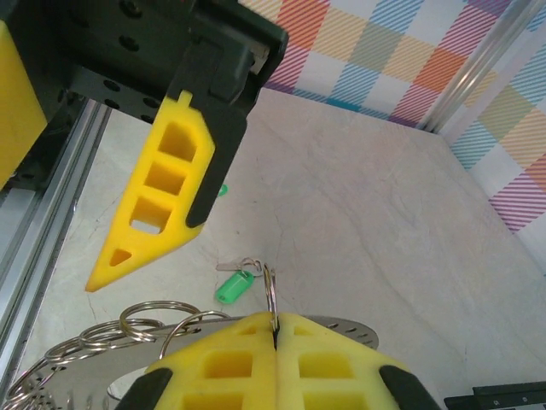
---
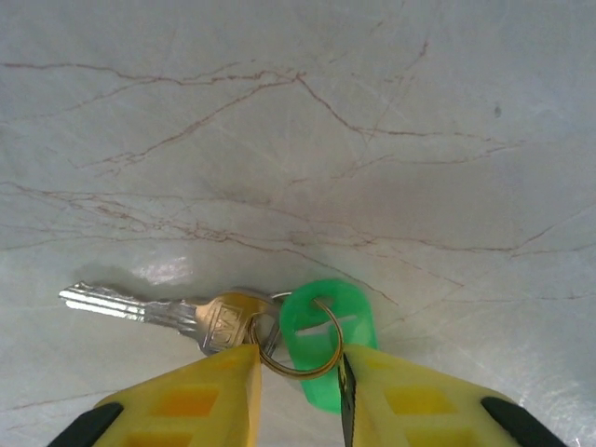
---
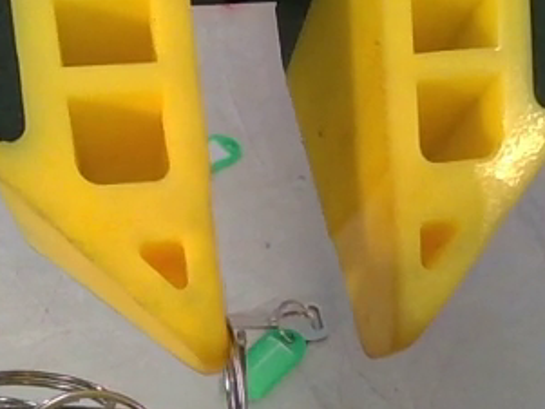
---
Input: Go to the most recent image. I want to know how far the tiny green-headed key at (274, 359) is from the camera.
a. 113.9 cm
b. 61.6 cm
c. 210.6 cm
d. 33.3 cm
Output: d
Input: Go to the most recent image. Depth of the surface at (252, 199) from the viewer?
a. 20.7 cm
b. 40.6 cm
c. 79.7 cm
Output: b
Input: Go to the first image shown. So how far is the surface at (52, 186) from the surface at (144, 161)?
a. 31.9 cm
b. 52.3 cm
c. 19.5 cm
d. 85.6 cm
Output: a
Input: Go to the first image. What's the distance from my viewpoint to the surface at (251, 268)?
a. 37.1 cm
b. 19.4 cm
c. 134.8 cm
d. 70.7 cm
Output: a
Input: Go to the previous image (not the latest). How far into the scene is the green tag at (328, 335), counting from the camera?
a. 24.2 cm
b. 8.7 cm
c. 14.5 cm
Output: b
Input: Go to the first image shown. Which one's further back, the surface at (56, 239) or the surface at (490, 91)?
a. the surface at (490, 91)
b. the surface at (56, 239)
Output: a
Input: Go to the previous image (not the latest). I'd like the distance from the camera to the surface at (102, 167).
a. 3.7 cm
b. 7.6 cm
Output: b
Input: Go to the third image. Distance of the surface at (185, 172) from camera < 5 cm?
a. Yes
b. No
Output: b
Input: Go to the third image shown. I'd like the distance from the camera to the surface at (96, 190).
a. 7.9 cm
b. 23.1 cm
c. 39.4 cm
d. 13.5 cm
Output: a
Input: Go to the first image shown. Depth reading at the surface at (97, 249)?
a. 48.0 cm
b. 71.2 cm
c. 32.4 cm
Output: c
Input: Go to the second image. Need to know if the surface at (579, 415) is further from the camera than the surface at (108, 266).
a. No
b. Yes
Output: b
